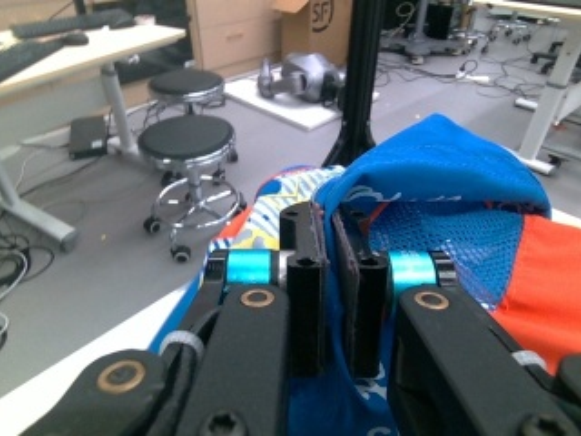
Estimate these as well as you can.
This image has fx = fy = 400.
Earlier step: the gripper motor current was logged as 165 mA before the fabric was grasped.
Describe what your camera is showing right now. A black two-fingered gripper is closed around blue fabric on a colourful pile of cloth, with stools, desks, cables and a cardboard box in the room behind.
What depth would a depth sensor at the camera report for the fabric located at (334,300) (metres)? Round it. 0.1
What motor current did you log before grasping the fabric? The logged motor current was 165 mA.
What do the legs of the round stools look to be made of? Shiny chromed metal
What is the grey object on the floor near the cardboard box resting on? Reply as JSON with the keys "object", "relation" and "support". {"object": "grey machine-like object", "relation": "on", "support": "white flat board"}
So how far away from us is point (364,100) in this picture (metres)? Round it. 1.4
